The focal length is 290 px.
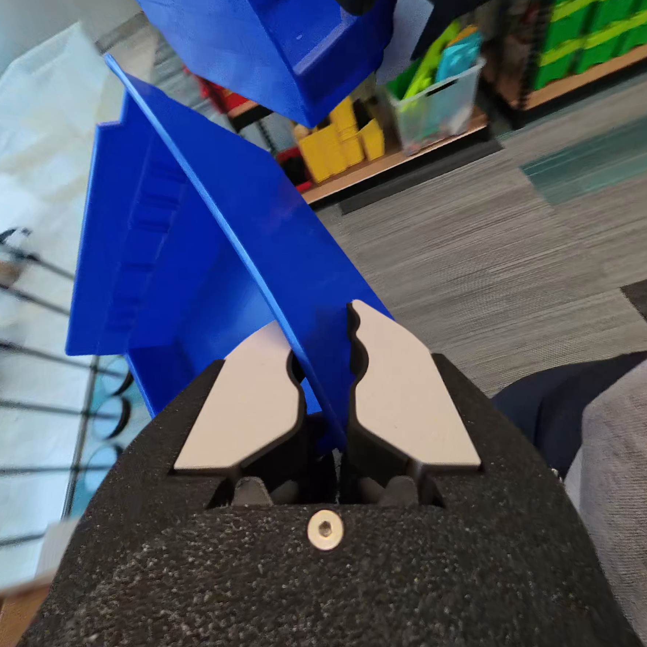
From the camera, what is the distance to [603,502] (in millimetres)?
165

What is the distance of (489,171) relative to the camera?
154.0cm

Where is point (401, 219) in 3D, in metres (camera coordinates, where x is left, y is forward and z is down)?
(-0.427, 1.609, -0.569)

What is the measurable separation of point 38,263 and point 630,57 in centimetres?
334.5

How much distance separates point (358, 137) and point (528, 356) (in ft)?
4.506

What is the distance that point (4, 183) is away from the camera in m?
3.160

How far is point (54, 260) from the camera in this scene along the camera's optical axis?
2.560 meters

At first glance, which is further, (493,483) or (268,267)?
(268,267)

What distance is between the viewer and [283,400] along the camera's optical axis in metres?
0.079

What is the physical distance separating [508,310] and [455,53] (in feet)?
3.649

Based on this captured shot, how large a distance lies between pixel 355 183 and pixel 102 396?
1963 mm

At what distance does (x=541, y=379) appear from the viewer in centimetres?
31.3

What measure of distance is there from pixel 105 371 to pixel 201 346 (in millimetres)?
1946

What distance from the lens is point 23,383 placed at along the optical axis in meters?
2.085

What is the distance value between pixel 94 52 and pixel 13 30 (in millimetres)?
704

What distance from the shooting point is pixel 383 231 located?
63.55 inches

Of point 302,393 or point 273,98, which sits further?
point 273,98

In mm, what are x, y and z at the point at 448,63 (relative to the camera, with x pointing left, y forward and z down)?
(-545, 1284, -1129)

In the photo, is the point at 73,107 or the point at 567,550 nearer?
the point at 567,550

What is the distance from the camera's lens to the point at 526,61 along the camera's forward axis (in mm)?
1433

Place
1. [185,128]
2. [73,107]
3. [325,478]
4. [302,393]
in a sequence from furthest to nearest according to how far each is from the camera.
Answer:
[73,107] > [185,128] > [325,478] > [302,393]

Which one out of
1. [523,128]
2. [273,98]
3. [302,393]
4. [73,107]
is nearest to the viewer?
[302,393]

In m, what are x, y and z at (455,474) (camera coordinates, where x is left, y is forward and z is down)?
(-0.028, 0.061, 0.032)
